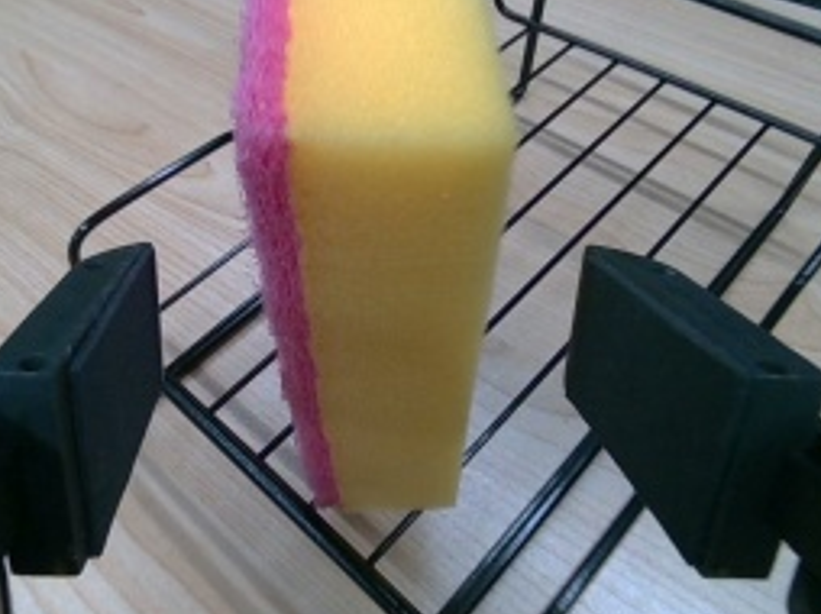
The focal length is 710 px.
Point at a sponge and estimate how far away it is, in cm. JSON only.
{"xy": [376, 189], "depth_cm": 7.3}
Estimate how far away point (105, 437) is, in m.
0.079
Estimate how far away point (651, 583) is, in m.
0.172
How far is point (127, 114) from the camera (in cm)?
30.9
